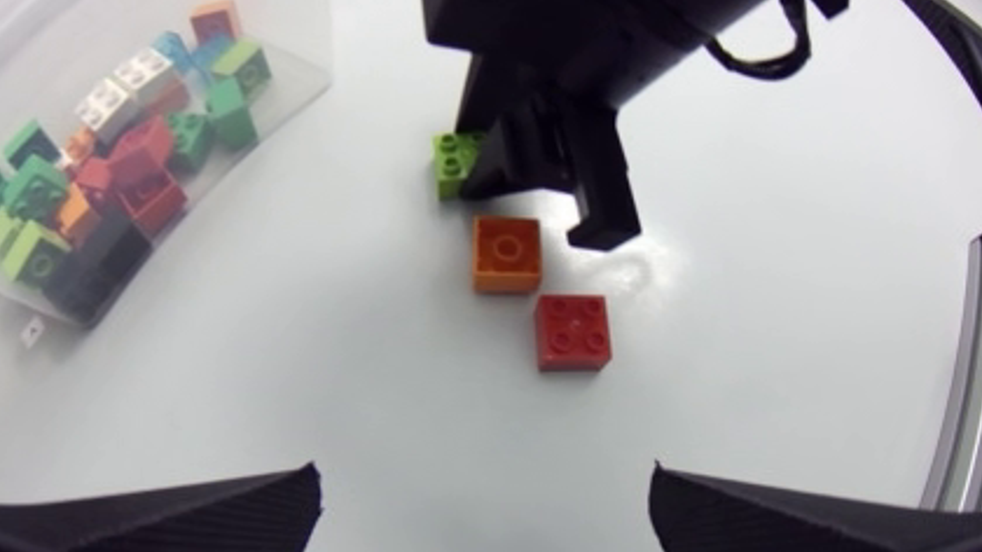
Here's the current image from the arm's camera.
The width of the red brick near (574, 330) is 3.4 cm.
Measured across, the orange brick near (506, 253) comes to 3.3 cm.
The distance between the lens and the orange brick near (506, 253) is 25.7 cm.
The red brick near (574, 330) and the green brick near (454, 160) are 11.0 cm apart.
